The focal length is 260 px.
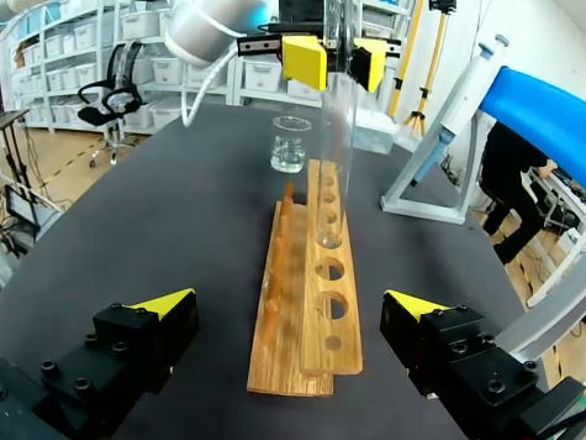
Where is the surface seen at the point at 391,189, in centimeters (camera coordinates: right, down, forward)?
(15.4, -4.6, 38.5)

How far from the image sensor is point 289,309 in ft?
0.75

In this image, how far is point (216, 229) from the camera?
1.031 ft

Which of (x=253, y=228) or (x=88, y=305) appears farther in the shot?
(x=253, y=228)

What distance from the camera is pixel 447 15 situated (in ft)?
3.94

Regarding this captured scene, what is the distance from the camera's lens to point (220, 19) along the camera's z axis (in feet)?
0.84

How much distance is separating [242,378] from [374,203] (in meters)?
0.33

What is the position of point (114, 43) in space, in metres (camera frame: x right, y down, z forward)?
(-1.569, -1.494, 1.464)

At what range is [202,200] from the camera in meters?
0.35

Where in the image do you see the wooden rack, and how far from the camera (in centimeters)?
[316, 320], 14.7 centimeters

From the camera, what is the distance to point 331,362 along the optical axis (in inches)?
5.01

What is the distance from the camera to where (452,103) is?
239 mm

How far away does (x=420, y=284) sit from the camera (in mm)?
284

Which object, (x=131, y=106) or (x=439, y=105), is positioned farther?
(x=439, y=105)

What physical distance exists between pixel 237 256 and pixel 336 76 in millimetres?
221

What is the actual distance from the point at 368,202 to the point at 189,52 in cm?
35.2

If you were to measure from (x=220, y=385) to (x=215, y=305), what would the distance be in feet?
0.26

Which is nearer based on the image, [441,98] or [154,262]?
[154,262]
